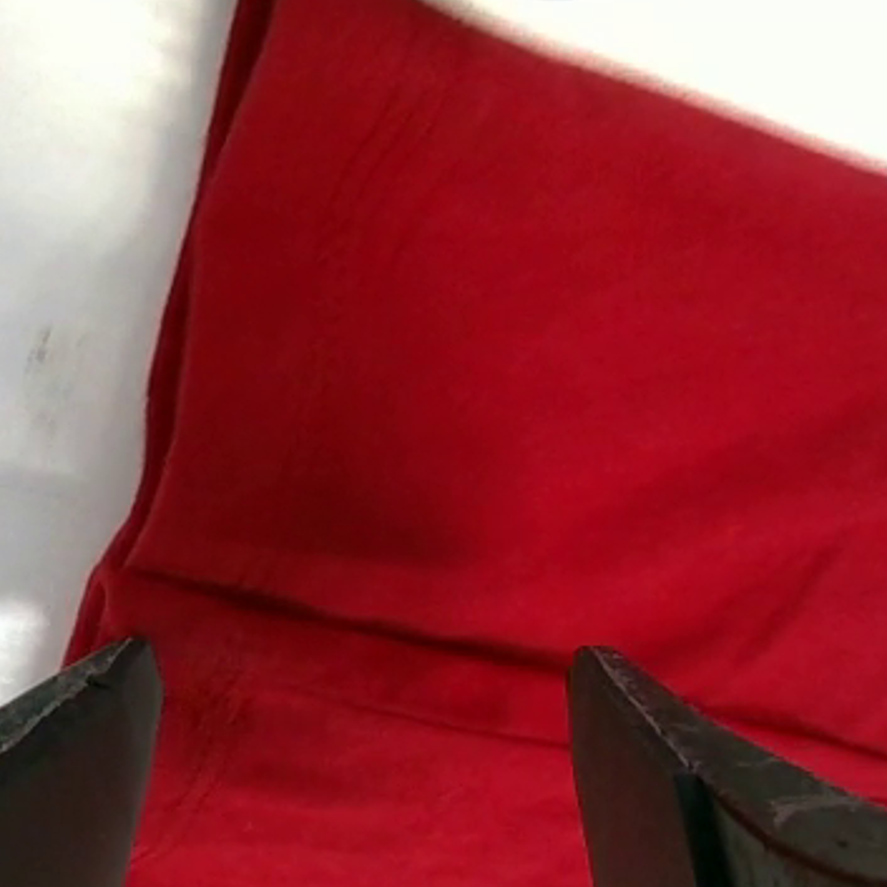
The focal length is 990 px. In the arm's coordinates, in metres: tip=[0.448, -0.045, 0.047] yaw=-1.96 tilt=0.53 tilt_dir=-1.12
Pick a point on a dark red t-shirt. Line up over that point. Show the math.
Dark red t-shirt: at (549, 358)
Going straight down, the gripper lands at: (313, 591)
Offset right in the image ≈ 0.041 m
Offset up in the image ≈ 0.036 m
Image right, in the arm's axes = (cos(yaw), sin(yaw)) = (cos(-1.96), sin(-1.96)) = (-0.379, -0.925)
Image up, in the arm's axes = (-sin(yaw), cos(yaw)) = (0.925, -0.379)
Move = offset right * image right + offset up * image up = 0.041 * (-0.379, -0.925) + 0.036 * (0.925, -0.379) = (0.018, -0.052) m
Goal = tip + move = (0.448, -0.045) + (0.018, -0.052) = (0.466, -0.097) m
Distance to move = sqrt(0.018^2 + (-0.052)^2) = 0.055 m
Lined up before the move (within 0.02 m)? 0.055 >= 0.02, so no
